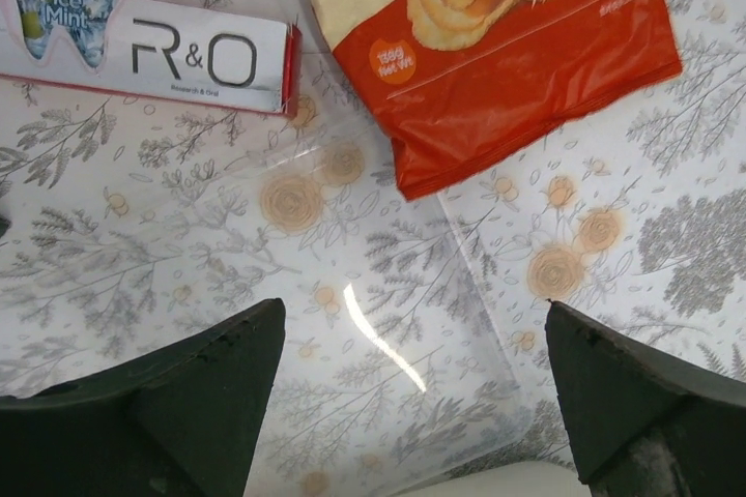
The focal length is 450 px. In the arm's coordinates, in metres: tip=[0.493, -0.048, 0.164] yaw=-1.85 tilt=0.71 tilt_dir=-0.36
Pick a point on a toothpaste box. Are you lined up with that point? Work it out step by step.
Toothpaste box: at (137, 47)
Going straight down, the gripper lands at: (399, 245)
Offset right in the picture ~ -0.131 m
Offset up in the picture ~ 0.109 m
Picture right, in the arm's axes = (cos(yaw), sin(yaw)) = (cos(-1.85), sin(-1.85)) = (-0.276, -0.961)
Picture up, in the arm's axes = (-sin(yaw), cos(yaw)) = (0.961, -0.276)
Move = offset right * picture right + offset up * picture up = -0.131 * (-0.276, -0.961) + 0.109 * (0.961, -0.276) = (0.141, 0.096) m
Target = tip + move = (0.493, -0.048) + (0.141, 0.096) = (0.634, 0.048) m
Distance to move = sqrt(0.141**2 + 0.096**2) = 0.171 m
Lined up (within 0.02 m)? 0.171 >= 0.02, so no
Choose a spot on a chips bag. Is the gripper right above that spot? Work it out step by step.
Chips bag: at (472, 71)
Going straight down, the gripper lands at: (399, 245)
Offset right in the picture ~ 0.041 m
Offset up in the picture ~ 0.103 m
Picture right, in the arm's axes = (cos(yaw), sin(yaw)) = (cos(-1.85), sin(-1.85)) = (-0.276, -0.961)
Picture up, in the arm's axes = (-sin(yaw), cos(yaw)) = (0.961, -0.276)
Move = offset right * picture right + offset up * picture up = 0.041 * (-0.276, -0.961) + 0.103 * (0.961, -0.276) = (0.088, -0.068) m
Target = tip + move = (0.493, -0.048) + (0.088, -0.068) = (0.581, -0.116) m
Distance to move = sqrt(0.088**2 + (-0.068)**2) = 0.111 m
Lined up (within 0.02 m)? 0.111 >= 0.02, so no
